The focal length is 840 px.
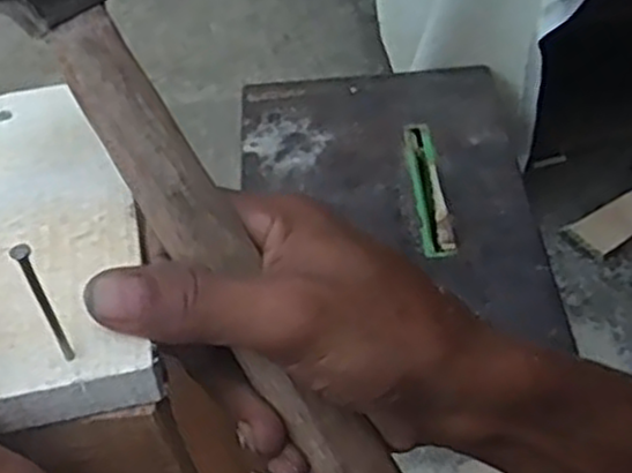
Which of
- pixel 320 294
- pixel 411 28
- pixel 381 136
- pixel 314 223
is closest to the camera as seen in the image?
pixel 320 294

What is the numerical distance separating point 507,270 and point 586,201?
486 mm

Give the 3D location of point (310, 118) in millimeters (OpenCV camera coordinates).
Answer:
(-5, -145, 1075)

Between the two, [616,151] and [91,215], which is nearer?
[91,215]

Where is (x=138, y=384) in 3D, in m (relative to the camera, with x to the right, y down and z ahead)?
(-0.055, 0.047, 0.261)

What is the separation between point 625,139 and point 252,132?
0.57 metres

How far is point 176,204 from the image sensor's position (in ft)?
0.89

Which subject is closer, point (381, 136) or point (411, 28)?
point (381, 136)

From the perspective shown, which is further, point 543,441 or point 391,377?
point 543,441

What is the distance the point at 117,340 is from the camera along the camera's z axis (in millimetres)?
263

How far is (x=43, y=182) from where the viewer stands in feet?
1.04

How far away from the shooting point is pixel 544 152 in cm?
131.8

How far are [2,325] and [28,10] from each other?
0.10m

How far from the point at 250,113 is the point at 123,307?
0.86 m

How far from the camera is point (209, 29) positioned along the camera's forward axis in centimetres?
164.7

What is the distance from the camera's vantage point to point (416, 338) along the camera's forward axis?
0.863 feet

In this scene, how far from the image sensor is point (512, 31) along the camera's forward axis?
41.79 inches

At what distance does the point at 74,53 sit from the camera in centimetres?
26.2

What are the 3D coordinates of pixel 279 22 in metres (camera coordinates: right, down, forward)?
(-0.067, -0.397, 1.636)

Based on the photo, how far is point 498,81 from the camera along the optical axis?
1.11m

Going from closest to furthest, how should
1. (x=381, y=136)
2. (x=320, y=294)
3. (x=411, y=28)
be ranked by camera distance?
(x=320, y=294)
(x=381, y=136)
(x=411, y=28)

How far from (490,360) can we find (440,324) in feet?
0.07

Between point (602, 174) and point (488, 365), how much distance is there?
42.69 inches
